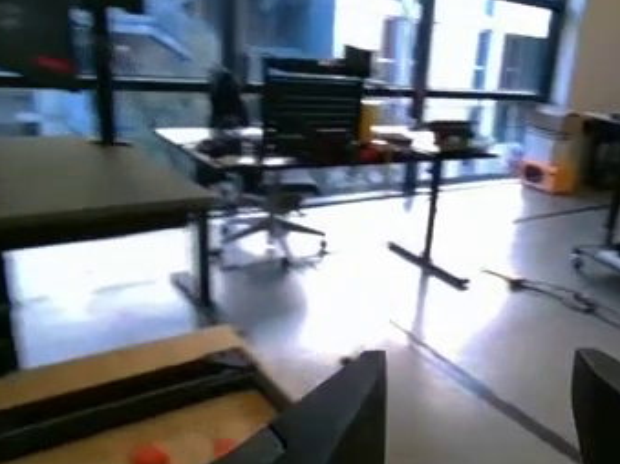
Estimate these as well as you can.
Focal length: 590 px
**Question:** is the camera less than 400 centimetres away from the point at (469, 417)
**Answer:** Yes

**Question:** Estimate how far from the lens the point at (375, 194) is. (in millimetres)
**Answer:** 4840 millimetres

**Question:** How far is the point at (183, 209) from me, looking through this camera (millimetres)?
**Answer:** 1191 millimetres

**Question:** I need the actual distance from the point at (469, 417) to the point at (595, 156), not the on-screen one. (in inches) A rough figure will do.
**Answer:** 175 inches

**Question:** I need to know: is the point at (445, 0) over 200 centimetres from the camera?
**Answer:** Yes

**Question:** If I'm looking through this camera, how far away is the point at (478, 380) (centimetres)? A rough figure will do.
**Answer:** 240 centimetres

